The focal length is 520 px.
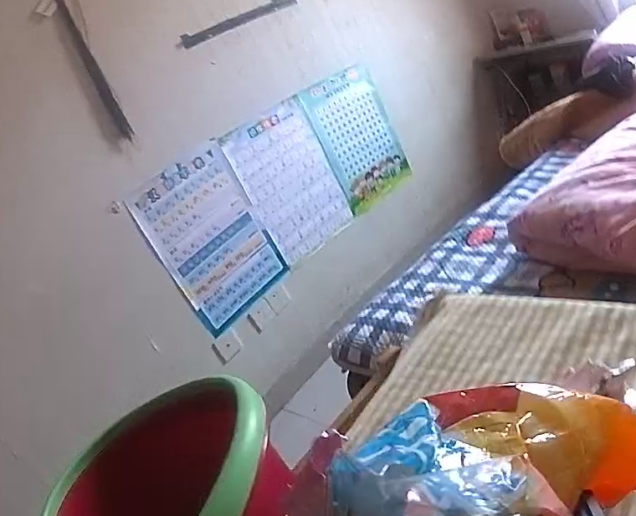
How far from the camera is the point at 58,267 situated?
1.435 m

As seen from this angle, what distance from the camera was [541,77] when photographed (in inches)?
99.98

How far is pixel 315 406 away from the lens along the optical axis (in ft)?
5.821

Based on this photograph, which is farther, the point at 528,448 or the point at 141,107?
the point at 141,107

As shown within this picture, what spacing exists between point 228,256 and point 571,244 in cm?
117.8

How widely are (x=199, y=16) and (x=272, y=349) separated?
1247 mm

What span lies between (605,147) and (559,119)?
60.0cm

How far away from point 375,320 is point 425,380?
2.403 ft

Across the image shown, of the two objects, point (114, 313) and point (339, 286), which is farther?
point (339, 286)

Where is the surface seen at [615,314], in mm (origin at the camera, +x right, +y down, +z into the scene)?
(209, 34, 323)

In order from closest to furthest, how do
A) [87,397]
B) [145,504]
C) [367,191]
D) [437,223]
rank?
[145,504], [87,397], [367,191], [437,223]

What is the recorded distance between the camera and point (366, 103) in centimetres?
213.3

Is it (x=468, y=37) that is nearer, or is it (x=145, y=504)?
(x=145, y=504)

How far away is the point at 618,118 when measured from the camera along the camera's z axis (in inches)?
53.12

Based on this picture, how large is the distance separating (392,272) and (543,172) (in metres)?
0.942

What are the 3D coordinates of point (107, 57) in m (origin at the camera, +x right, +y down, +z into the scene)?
(-0.709, -0.671, 1.497)

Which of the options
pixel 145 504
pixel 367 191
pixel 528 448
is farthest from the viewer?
pixel 367 191

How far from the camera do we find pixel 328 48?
200.9 cm

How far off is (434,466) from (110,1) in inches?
71.97

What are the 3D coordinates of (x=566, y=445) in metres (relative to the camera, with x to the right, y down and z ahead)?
(0.052, 0.039, 0.095)

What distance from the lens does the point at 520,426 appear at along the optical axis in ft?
0.329

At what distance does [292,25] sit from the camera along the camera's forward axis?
74.95 inches

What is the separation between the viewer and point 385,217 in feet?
7.222
